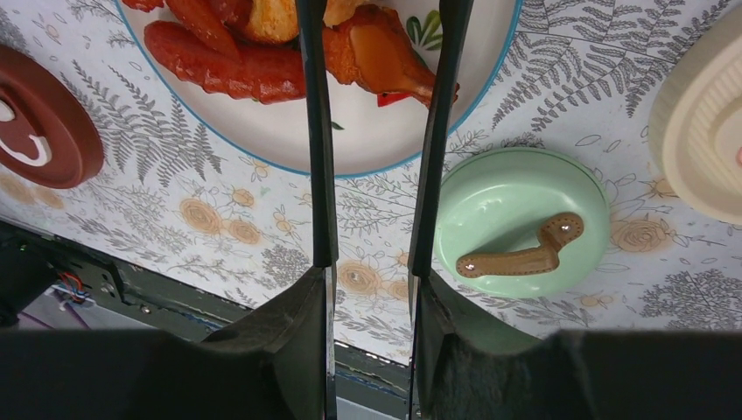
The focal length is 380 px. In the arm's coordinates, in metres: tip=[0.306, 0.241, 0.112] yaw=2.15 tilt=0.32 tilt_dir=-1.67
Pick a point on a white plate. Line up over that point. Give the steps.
White plate: at (377, 140)
Where the gripper would land: (411, 157)
Gap right in the image ≈ -0.022 m
Gap up in the image ≈ 0.003 m
Image right, in the arm's axes = (cos(yaw), sin(yaw)) = (cos(2.15), sin(2.15)) = (-0.547, 0.837)
Image up, in the arm's axes = (-sin(yaw), cos(yaw)) = (-0.837, -0.547)
Move = gap right × image right + gap up × image up = -0.022 × (-0.547, 0.837) + 0.003 × (-0.837, -0.547) = (0.010, -0.020) m
Target = tip + move = (0.306, 0.241) + (0.010, -0.020) = (0.316, 0.221) m
Distance to move = √(0.010² + (-0.020)²) = 0.022 m
Lined up already (within 0.02 m)? 0.022 ≥ 0.02, so no
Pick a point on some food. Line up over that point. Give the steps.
Food: at (263, 79)
Where the gripper would land: (411, 157)
Gap right in the image ≈ -0.075 m
Gap up in the image ≈ 0.042 m
Image right, in the arm's axes = (cos(yaw), sin(yaw)) = (cos(2.15), sin(2.15)) = (-0.547, 0.837)
Image up, in the arm's axes = (-sin(yaw), cos(yaw)) = (-0.837, -0.547)
Move = gap right × image right + gap up × image up = -0.075 × (-0.547, 0.837) + 0.042 × (-0.837, -0.547) = (0.006, -0.086) m
Target = tip + move = (0.306, 0.241) + (0.006, -0.086) = (0.312, 0.155) m
Distance to move = √(0.006² + (-0.086)²) = 0.086 m
Lined up already (within 0.02 m)? 0.086 ≥ 0.02, so no
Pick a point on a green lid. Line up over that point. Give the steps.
Green lid: at (516, 185)
Where the gripper would land: (411, 157)
Gap right in the image ≈ 0.059 m
Gap up in the image ≈ -0.010 m
Image right, in the arm's axes = (cos(yaw), sin(yaw)) = (cos(2.15), sin(2.15)) = (-0.547, 0.837)
Image up, in the arm's axes = (-sin(yaw), cos(yaw)) = (-0.837, -0.547)
Move = gap right × image right + gap up × image up = 0.059 × (-0.547, 0.837) + (-0.010) × (-0.837, -0.547) = (-0.024, 0.055) m
Target = tip + move = (0.306, 0.241) + (-0.024, 0.055) = (0.282, 0.296) m
Distance to move = √((-0.024)² + 0.055²) = 0.060 m
Lined up already (within 0.02 m)? 0.060 ≥ 0.02, so no
